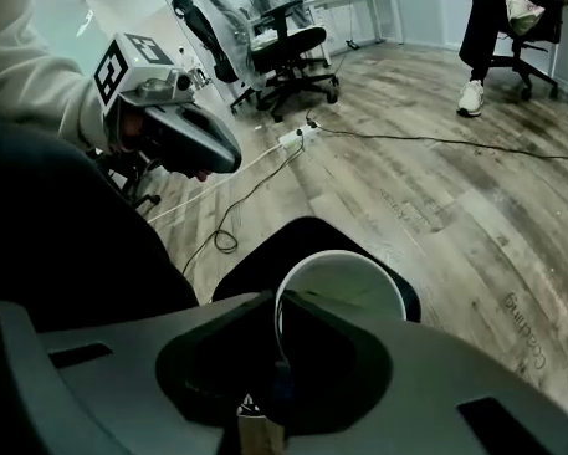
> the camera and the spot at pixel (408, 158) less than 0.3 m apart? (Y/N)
N
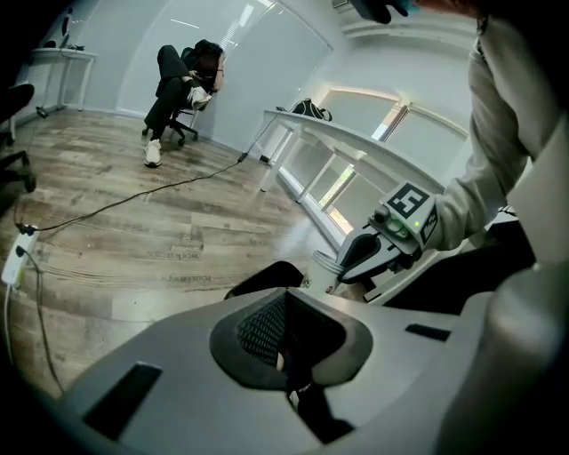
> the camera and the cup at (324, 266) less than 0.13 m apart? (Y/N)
N
